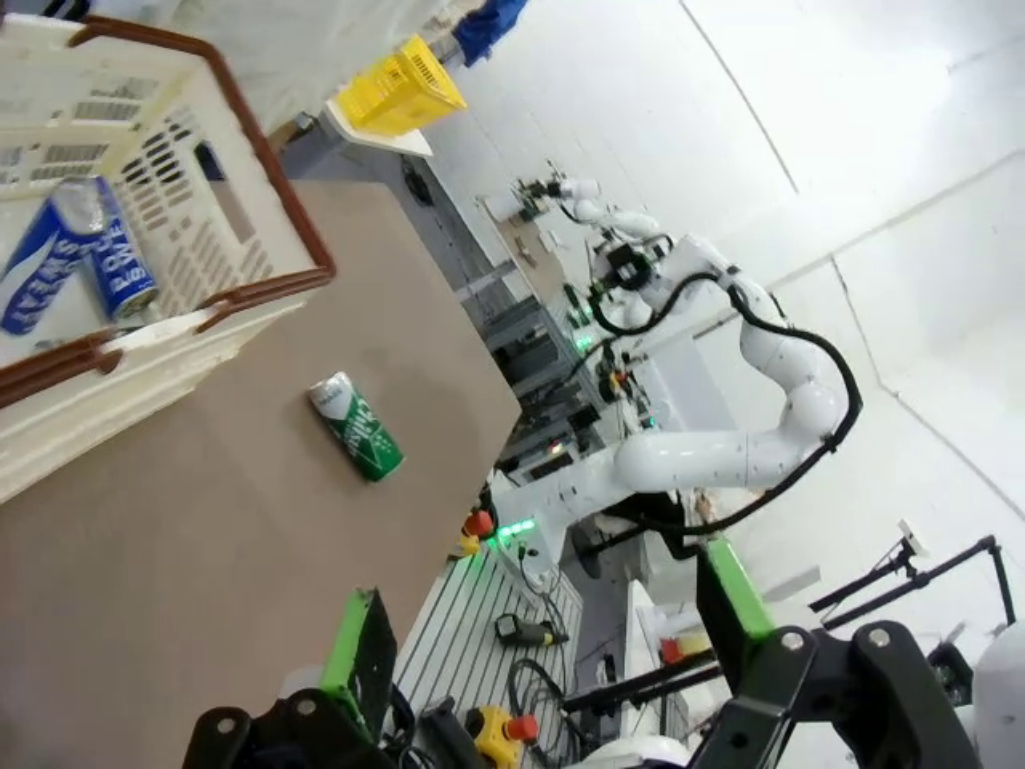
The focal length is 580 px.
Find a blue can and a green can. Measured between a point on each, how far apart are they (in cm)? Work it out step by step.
Blue can: at (72, 247), depth ≈ 29.7 cm
Green can: at (356, 426), depth ≈ 65.2 cm
Difference in the image plane ≈ 17.5 cm
Depth difference = 65.2 − 29.7 = 35.5 cm
Straight-line distance = √(difference in the image plane² + depth difference²) = √(17.5² + 35.5²) = 39.6 cm
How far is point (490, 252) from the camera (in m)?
4.79
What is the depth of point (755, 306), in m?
1.07
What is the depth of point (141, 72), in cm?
34.4
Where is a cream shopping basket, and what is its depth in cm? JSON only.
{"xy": [210, 193], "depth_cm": 42.2}
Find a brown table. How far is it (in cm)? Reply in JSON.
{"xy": [194, 561], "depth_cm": 41.7}
